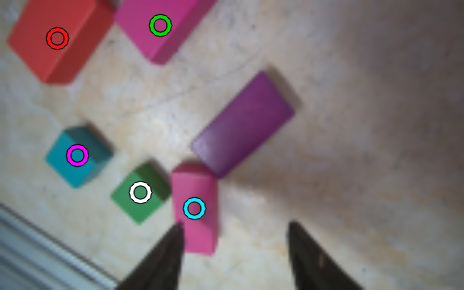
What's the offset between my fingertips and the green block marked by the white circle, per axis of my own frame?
left by 2.6 inches, up by 0.3 inches, forward by 0.9 inches
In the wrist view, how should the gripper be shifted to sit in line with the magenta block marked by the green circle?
left by 1.6 inches, up by 4.0 inches
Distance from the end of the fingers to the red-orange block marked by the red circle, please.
5.8 inches
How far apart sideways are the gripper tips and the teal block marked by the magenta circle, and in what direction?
left by 4.3 inches
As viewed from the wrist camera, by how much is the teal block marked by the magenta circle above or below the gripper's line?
up by 1.2 inches
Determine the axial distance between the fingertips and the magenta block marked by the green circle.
1.6 inches
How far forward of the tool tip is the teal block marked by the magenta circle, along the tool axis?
1.3 inches
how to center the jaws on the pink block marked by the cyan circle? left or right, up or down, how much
left by 1.0 inches, up by 0.1 inches
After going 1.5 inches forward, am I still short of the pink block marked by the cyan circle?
no
